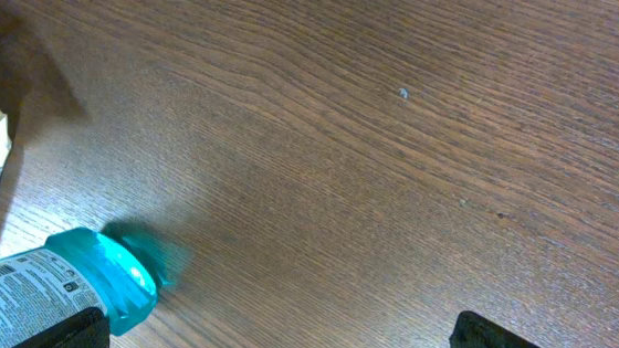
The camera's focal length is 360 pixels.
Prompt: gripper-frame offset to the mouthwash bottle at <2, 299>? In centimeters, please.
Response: 12.5 cm left, 3.8 cm down, 5.4 cm forward

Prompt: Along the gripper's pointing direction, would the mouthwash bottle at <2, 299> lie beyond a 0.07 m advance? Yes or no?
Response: no

